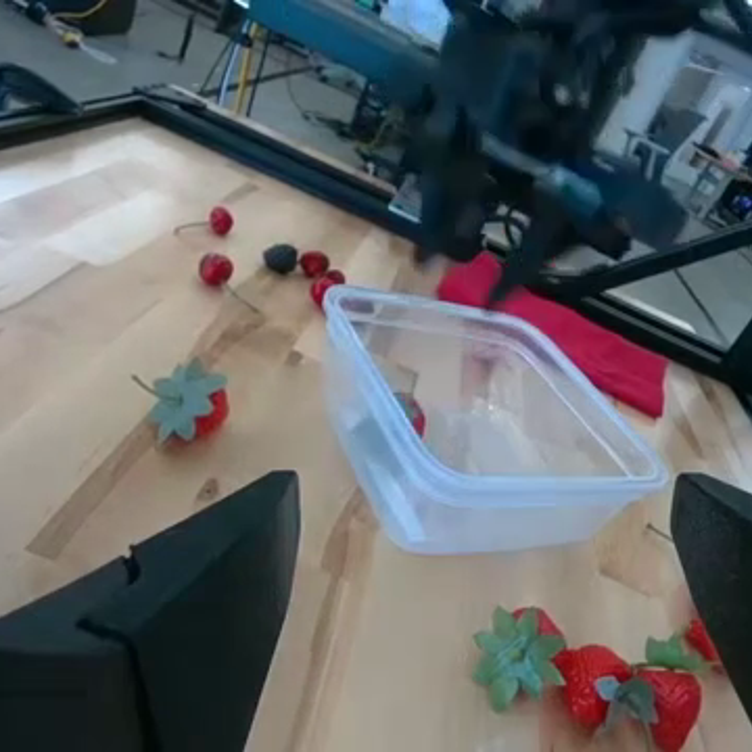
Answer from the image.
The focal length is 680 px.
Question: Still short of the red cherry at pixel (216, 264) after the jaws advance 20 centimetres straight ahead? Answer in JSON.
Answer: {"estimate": true}

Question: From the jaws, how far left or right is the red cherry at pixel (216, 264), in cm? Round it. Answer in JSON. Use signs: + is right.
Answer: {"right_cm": -16}

